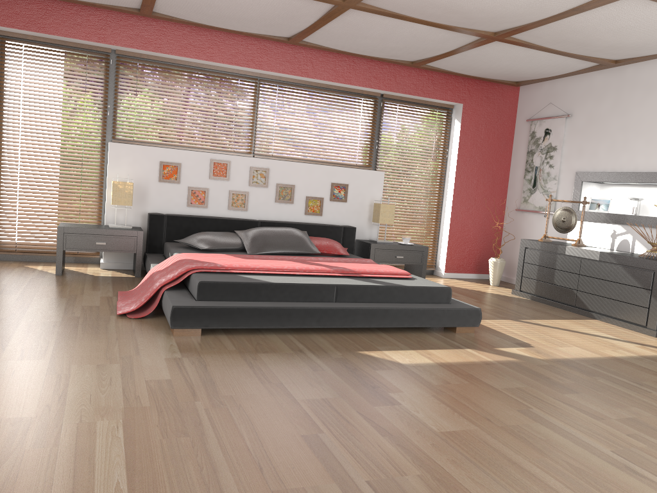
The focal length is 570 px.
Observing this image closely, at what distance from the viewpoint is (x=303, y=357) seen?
10.4 ft

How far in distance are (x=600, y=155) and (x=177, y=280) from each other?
14.7ft

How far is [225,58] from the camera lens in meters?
5.71

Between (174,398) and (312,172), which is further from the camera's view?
(312,172)

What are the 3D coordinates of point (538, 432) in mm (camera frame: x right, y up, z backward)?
(886, -783, -2398)

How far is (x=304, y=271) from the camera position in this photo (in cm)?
410

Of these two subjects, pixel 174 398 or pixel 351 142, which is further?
pixel 351 142

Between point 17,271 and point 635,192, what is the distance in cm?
589

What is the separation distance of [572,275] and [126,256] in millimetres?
4277

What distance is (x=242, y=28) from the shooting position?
5270 mm

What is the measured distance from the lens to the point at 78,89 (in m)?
5.42

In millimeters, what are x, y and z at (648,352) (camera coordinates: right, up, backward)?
(2261, -749, -4014)

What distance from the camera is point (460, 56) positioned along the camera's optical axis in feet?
18.4

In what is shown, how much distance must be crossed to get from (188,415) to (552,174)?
5.42 meters

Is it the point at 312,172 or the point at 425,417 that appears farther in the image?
the point at 312,172

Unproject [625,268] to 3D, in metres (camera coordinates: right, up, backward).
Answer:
(2.54, -0.19, -4.86)

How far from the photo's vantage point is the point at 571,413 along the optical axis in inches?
105

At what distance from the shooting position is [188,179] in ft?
18.5

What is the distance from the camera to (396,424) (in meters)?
2.34

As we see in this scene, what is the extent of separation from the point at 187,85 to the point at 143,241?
1643mm

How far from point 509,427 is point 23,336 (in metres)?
2.53

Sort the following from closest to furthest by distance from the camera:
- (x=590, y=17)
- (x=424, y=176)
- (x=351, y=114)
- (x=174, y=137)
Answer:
(x=590, y=17) < (x=174, y=137) < (x=351, y=114) < (x=424, y=176)

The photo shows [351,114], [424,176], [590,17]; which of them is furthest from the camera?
[424,176]
